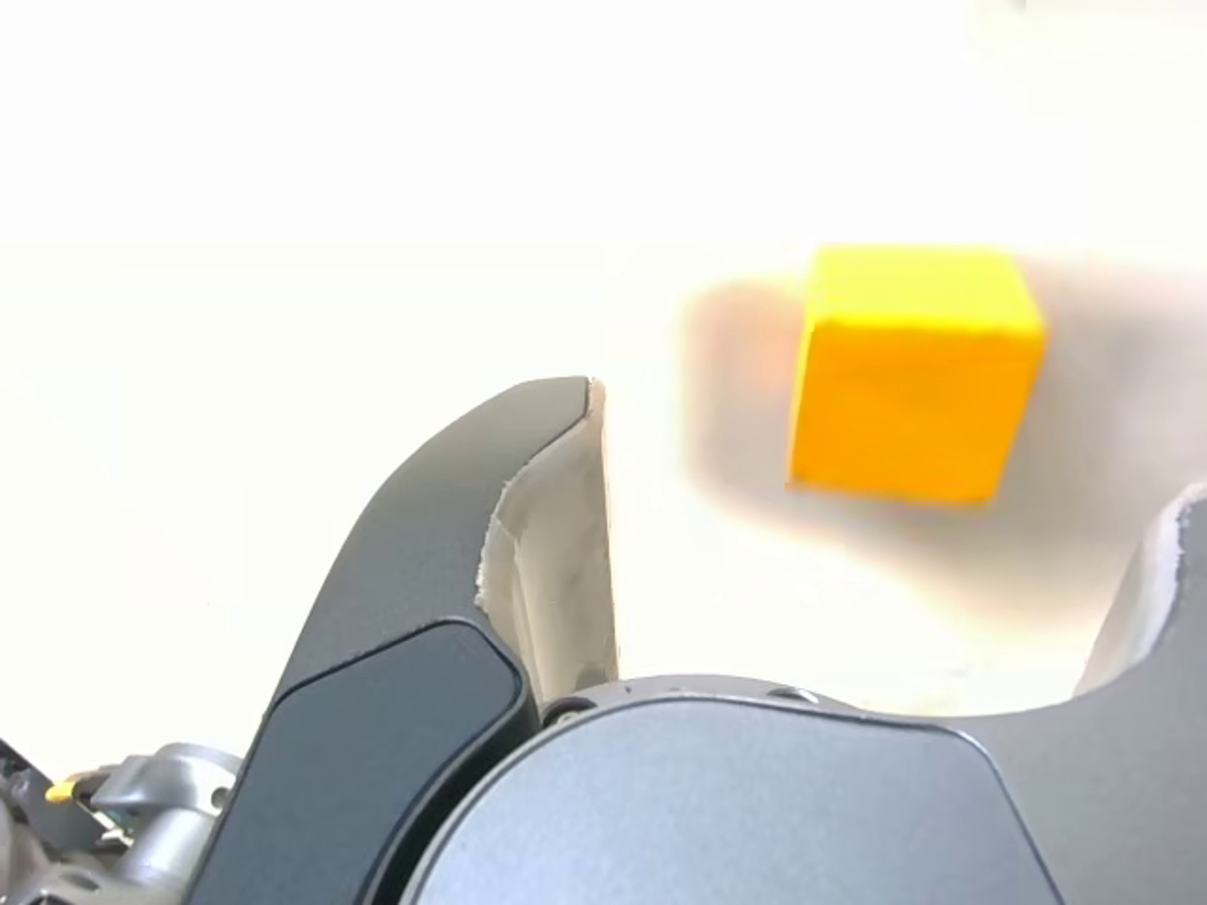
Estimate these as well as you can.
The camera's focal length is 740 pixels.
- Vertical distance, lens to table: 17.3 cm
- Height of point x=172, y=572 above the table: 0.0 cm
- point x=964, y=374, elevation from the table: 4.2 cm
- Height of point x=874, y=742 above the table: 13.6 cm
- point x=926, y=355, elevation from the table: 4.2 cm
